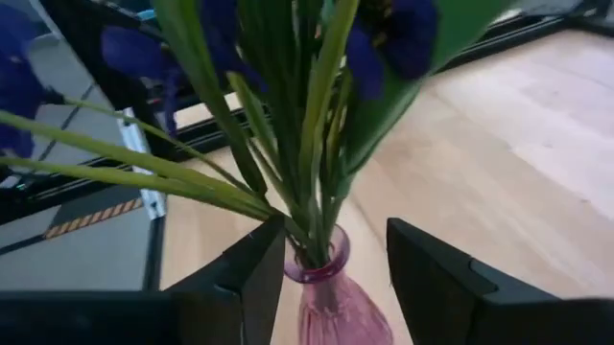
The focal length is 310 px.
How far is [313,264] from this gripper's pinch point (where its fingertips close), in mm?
33

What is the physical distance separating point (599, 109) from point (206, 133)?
53.7 centimetres

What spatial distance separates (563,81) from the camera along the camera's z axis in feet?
1.419

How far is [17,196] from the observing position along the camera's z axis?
45.3 centimetres

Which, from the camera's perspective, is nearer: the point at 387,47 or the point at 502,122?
the point at 387,47

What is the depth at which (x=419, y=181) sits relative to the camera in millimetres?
353

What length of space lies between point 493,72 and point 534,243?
12.86 inches

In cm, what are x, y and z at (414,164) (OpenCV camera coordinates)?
(12.9, -1.2, 37.4)

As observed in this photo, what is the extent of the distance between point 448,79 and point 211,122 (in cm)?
39.5

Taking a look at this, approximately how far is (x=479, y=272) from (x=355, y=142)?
4.8 cm

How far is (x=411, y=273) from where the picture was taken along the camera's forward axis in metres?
0.085

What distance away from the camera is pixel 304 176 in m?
0.103

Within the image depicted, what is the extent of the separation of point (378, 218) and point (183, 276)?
0.214 meters

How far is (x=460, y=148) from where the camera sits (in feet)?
1.240

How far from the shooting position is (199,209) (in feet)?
1.292

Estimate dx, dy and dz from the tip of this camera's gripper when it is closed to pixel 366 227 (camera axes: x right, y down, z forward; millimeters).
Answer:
(50, 37, 212)

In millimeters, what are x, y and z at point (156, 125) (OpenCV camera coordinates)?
(-219, -71, 446)

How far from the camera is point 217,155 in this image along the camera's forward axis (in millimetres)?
472

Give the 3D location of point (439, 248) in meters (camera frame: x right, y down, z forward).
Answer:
(0.034, 0.019, 0.079)

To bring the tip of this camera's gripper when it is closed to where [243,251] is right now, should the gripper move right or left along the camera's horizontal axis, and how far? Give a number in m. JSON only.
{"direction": "left", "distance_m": 0.026}

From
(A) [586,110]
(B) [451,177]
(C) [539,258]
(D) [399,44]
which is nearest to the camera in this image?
(D) [399,44]

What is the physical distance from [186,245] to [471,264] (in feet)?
1.110

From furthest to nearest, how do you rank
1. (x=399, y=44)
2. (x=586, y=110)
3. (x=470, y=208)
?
(x=586, y=110), (x=470, y=208), (x=399, y=44)

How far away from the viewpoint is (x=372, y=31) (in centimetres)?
7.3

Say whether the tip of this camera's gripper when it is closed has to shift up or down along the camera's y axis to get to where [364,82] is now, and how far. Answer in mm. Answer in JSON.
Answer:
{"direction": "up", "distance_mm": 42}

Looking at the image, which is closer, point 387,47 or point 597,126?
point 387,47

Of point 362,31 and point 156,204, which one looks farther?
point 156,204
